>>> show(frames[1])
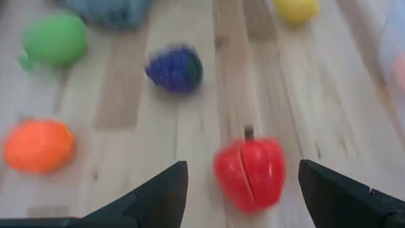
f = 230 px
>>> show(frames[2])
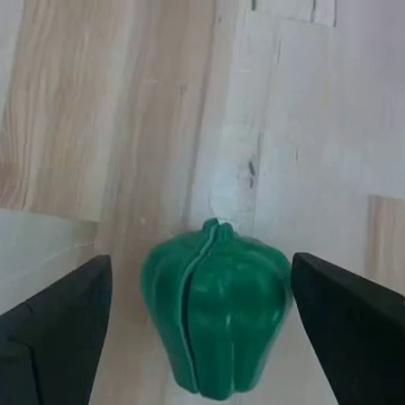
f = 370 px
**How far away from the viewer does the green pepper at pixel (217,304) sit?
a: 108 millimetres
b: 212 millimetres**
a

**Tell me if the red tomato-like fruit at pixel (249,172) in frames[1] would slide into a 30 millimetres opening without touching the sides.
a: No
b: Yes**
a

